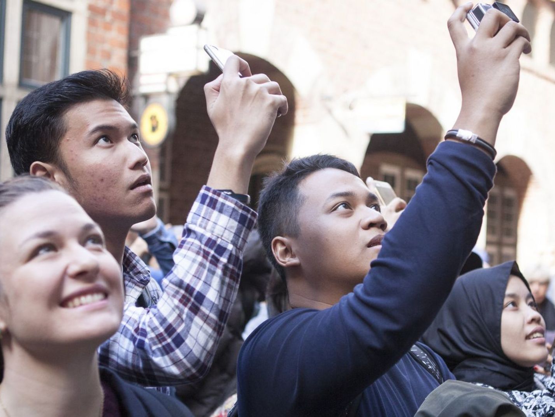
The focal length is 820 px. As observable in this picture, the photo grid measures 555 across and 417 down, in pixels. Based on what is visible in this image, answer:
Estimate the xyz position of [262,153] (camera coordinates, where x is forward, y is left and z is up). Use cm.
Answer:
(1165, 21, 77)

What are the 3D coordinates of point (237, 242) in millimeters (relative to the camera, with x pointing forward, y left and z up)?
(1608, 77, -67)

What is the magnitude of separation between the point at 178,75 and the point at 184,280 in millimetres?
6076

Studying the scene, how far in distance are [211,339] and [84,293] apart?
0.32 m

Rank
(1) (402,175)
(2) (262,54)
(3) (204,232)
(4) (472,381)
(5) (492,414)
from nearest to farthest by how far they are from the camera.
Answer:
(5) (492,414)
(3) (204,232)
(4) (472,381)
(2) (262,54)
(1) (402,175)

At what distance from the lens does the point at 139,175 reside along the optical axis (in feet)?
6.10

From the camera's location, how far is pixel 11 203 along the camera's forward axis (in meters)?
1.47

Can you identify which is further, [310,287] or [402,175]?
[402,175]

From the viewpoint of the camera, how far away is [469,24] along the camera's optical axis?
154 cm

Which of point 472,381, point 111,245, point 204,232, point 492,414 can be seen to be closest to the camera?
point 492,414

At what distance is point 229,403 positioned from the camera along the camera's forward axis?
3423 mm

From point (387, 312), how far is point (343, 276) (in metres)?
0.57

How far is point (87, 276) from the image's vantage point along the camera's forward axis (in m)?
1.38

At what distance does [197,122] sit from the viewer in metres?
10.2

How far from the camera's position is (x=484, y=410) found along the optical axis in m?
1.33

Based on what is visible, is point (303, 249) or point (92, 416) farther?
point (303, 249)

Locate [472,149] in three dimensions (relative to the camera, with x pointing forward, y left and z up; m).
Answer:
(1.34, -0.32, 0.10)

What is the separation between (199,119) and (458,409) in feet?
29.8

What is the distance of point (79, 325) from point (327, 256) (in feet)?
2.46

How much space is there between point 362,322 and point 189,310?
1.20 ft

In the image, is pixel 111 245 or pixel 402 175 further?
pixel 402 175

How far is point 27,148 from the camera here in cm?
194

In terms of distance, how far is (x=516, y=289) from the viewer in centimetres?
278
